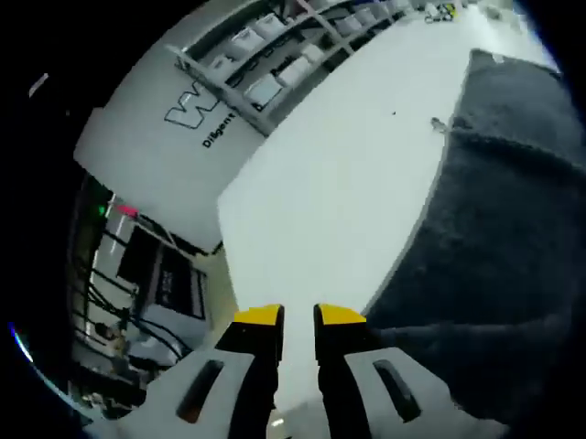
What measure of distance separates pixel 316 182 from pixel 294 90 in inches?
94.53

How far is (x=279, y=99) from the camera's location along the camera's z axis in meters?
1.736

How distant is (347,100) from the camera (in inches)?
19.13

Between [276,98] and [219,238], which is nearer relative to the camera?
[276,98]

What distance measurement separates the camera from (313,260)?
0.927 feet

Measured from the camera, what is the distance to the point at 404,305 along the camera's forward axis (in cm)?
16.0

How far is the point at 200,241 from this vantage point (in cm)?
232.4

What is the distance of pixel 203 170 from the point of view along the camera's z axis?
2.145 metres

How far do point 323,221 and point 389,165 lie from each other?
140 mm

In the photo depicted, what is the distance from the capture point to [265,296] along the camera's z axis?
306 millimetres

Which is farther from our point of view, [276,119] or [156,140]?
[276,119]

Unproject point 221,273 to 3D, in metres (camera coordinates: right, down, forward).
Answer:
(-0.870, 0.637, 2.064)

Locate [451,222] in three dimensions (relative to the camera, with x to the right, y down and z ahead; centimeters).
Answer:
(17.0, 0.4, 16.3)

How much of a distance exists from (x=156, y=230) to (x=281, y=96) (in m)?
2.073

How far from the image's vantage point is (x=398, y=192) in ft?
0.780

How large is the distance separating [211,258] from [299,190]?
7.917 ft

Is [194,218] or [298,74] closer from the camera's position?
[298,74]

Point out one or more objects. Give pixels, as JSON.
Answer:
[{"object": "single dark grey towel", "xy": [503, 230]}]
